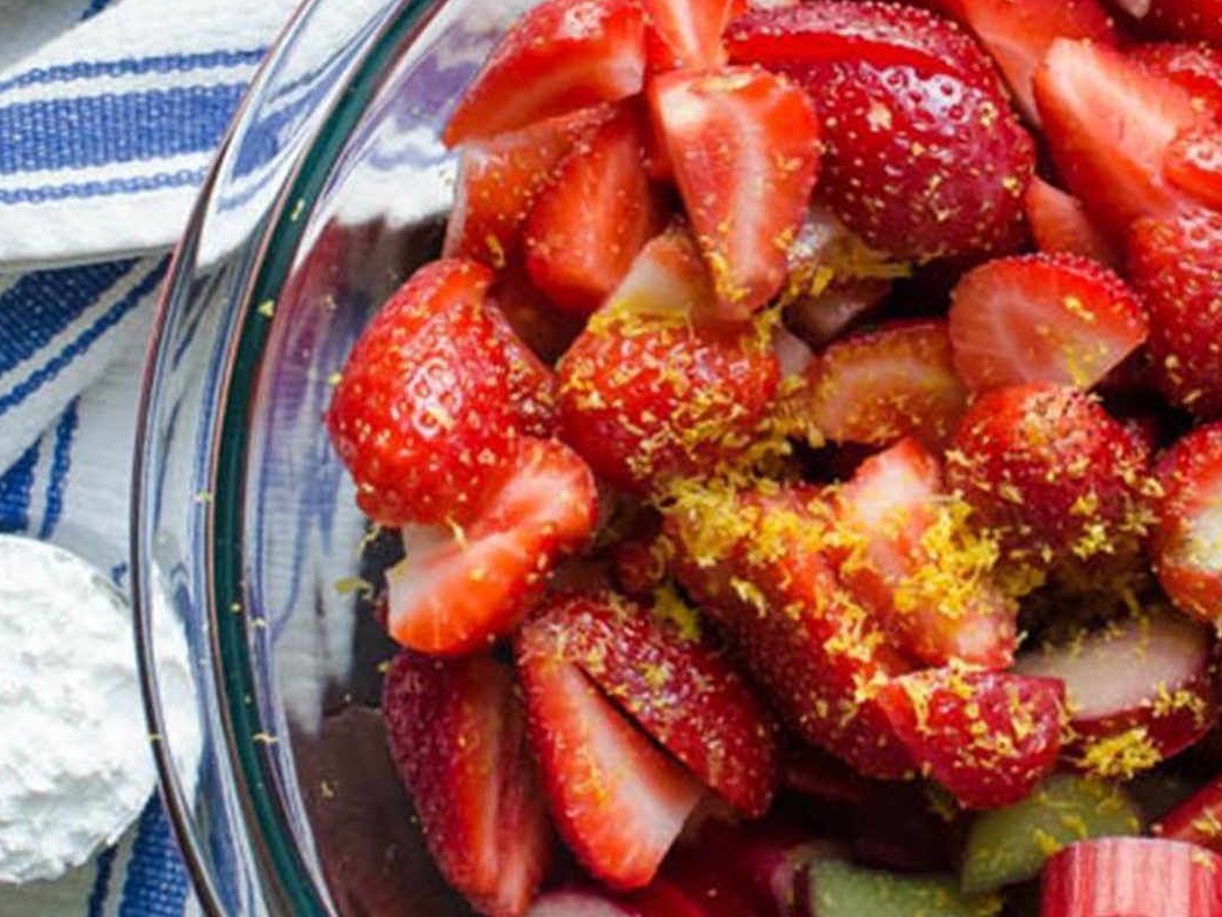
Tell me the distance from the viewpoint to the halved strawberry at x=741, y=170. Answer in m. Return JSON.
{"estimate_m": 0.477}

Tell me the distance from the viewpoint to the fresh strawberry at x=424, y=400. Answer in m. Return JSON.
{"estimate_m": 0.476}

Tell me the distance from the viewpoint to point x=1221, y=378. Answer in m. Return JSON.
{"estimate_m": 0.478}

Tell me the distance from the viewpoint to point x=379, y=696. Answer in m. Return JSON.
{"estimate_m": 0.510}

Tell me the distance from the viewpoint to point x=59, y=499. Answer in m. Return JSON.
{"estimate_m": 0.589}

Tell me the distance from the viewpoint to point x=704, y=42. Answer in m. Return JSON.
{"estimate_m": 0.497}

